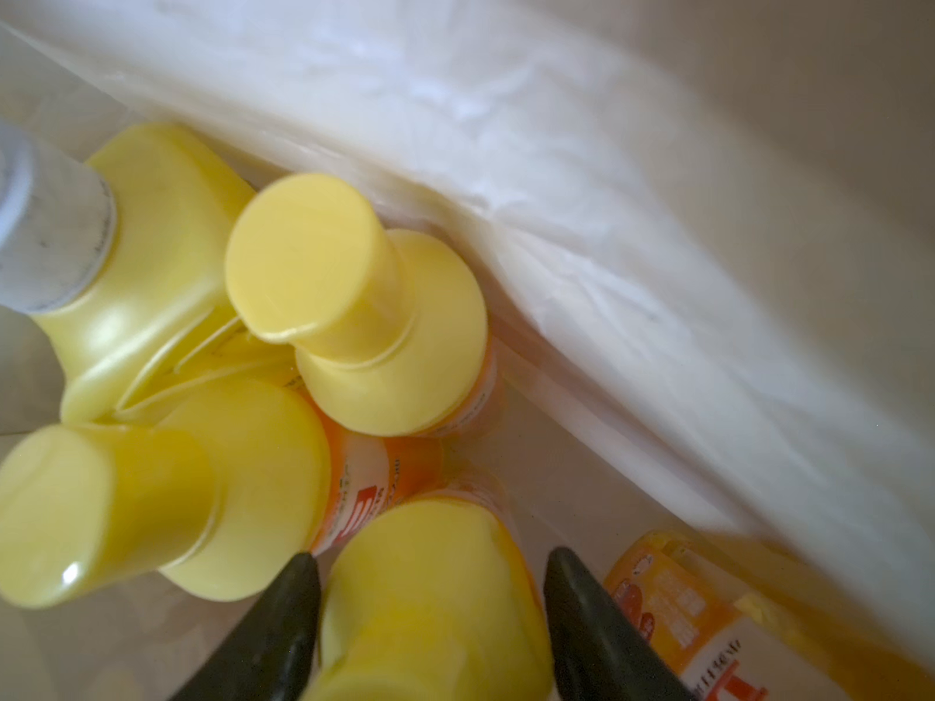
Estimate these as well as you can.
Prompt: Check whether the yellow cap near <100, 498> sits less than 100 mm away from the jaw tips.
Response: yes

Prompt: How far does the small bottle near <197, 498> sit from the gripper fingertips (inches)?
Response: Around 2.2 in, I'd say.

